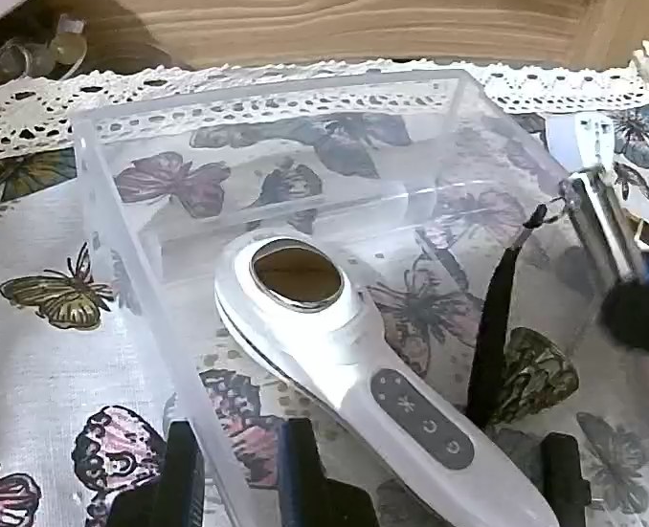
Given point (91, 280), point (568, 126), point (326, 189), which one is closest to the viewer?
point (91, 280)

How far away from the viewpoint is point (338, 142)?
9.95 inches

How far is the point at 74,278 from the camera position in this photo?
210mm

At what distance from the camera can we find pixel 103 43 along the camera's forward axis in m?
0.327

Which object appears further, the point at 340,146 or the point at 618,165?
the point at 618,165

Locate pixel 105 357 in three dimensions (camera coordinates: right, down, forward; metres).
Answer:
(-0.075, 0.032, 0.190)

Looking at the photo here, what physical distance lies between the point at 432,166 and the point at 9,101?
0.202 metres

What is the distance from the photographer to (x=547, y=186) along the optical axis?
0.236m

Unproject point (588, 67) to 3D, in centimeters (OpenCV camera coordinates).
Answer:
(24.0, -17.5, 47.1)

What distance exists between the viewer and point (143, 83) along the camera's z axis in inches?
9.96

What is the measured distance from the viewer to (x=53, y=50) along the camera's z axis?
0.255 meters

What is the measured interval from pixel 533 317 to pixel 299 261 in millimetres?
120

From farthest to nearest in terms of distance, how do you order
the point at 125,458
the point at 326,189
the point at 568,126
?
the point at 568,126, the point at 326,189, the point at 125,458

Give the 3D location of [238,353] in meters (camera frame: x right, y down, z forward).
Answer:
(-0.031, 0.032, 0.209)

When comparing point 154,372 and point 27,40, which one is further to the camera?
point 27,40

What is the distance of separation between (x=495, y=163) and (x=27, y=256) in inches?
8.11

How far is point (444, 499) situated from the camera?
0.551 feet

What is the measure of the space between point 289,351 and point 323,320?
0.014 metres

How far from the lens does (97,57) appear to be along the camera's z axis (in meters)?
0.331

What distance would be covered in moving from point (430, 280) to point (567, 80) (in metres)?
0.237

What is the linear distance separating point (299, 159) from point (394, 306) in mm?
75

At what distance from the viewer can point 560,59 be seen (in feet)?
1.625

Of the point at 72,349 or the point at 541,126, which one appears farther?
the point at 541,126
